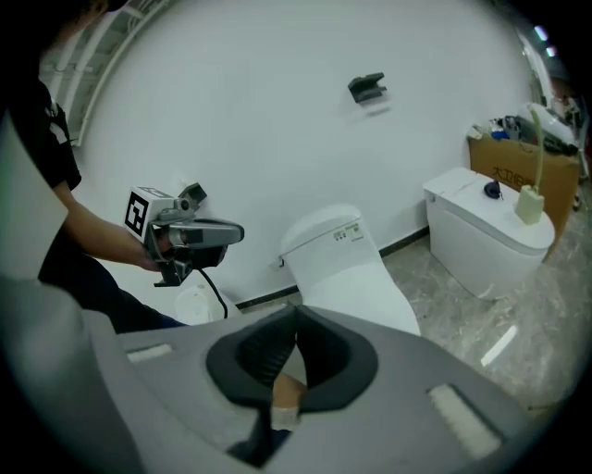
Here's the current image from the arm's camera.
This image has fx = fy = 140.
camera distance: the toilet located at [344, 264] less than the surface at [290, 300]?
yes

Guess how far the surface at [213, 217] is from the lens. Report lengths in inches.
32.8 in

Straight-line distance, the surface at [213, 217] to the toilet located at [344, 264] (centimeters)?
83.6 cm

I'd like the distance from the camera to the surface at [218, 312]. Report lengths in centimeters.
82.0 cm

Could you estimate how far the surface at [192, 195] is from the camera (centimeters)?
68.8 cm

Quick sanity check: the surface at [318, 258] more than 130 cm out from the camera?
no

